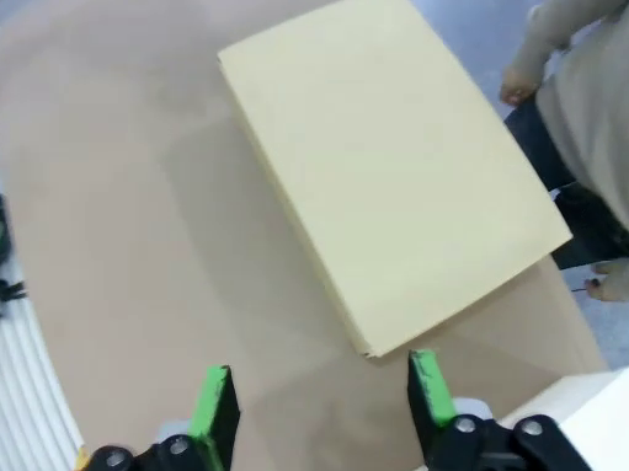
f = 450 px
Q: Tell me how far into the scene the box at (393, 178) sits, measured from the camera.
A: 38.2 cm
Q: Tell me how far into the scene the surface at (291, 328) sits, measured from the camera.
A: 47.0 cm
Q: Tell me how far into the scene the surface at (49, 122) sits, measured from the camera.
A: 55.7 cm
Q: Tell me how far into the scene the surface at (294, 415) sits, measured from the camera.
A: 44.5 cm
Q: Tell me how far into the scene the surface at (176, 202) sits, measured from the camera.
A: 51.4 cm
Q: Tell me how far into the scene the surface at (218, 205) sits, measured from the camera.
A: 51.1 cm
